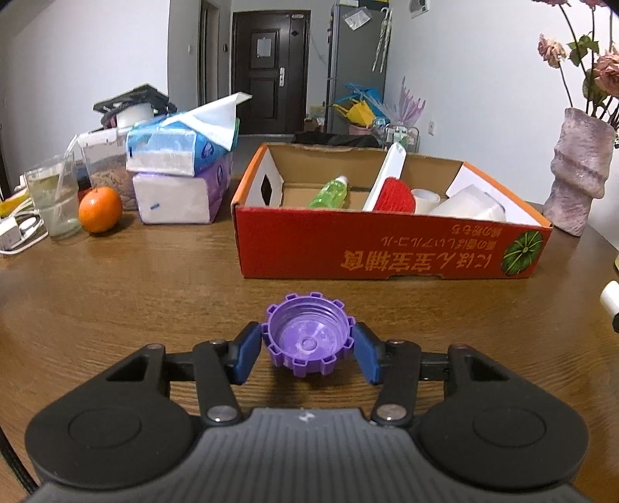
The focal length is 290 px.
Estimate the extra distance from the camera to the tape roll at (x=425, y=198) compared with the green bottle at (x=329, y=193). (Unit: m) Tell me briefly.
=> Roughly 0.054 meters farther from the camera.
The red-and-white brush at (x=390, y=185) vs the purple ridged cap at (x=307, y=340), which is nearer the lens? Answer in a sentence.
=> The purple ridged cap is closer.
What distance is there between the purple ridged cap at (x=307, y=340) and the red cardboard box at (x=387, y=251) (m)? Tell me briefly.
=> Estimated: 0.113 meters.
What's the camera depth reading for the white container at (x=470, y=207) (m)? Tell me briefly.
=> 0.247 meters.
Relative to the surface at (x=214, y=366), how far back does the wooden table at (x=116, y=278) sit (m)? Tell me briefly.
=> 0.156 meters.
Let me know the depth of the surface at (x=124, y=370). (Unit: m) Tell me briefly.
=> Estimated at 0.074 meters.
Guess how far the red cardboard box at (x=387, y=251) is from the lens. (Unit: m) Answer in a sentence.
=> I'd say 0.237 meters.
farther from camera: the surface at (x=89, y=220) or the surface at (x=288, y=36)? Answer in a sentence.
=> The surface at (x=288, y=36) is deeper.
